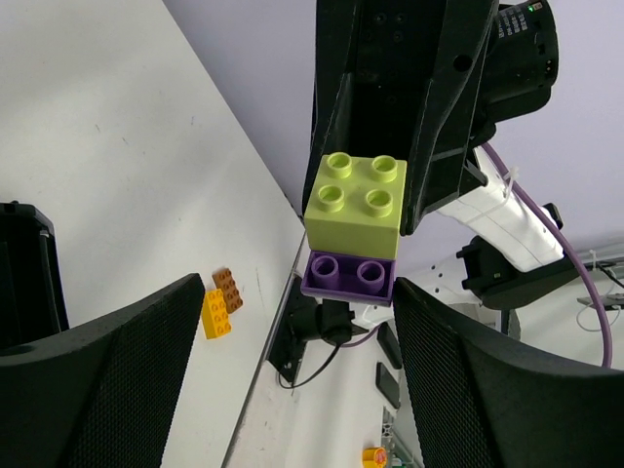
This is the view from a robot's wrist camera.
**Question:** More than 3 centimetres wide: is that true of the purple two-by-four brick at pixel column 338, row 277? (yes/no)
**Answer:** no

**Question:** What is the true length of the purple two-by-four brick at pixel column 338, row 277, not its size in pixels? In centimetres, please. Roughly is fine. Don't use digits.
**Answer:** three centimetres

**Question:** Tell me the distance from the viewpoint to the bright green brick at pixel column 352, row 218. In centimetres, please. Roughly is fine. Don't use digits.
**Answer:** twelve centimetres

